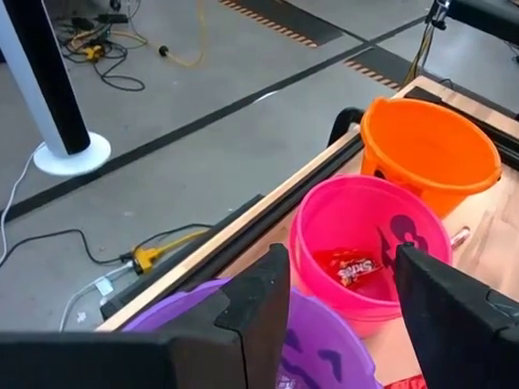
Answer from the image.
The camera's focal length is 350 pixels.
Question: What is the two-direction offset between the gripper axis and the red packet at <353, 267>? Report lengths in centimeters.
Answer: right by 3.5 / down by 15.5

